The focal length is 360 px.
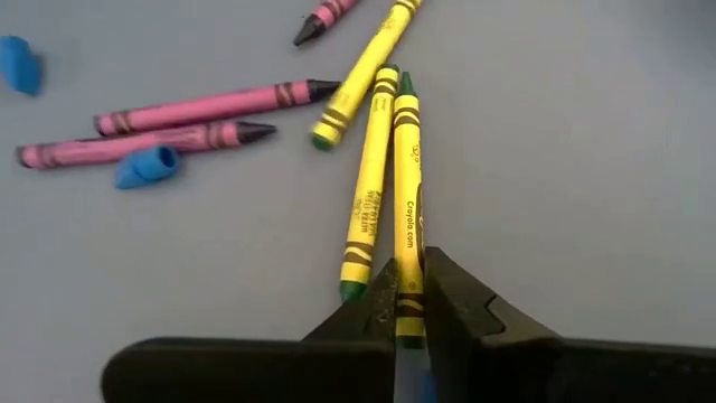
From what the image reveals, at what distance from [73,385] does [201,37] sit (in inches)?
5.19

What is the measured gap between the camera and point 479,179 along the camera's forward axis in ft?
0.39

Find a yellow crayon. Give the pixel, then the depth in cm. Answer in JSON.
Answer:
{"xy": [405, 190], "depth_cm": 10.9}

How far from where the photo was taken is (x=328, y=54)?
0.468ft

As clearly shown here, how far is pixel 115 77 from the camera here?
0.476 feet

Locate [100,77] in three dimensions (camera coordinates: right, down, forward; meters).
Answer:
(-0.106, -0.052, 0.146)

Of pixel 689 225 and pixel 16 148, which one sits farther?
pixel 16 148

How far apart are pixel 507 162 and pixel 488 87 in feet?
0.10

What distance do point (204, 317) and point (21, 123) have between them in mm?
111

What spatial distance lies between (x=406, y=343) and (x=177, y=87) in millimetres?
126

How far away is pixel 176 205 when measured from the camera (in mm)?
123

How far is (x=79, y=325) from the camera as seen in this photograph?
11.1cm

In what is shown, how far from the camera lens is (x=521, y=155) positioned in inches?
4.82

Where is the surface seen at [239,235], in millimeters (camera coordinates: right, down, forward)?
(-39, 10, 118)

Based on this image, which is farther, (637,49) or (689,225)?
(637,49)

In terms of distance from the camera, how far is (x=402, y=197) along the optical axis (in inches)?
4.27

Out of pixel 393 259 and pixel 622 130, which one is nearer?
pixel 393 259

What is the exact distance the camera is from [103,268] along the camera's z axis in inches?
4.60
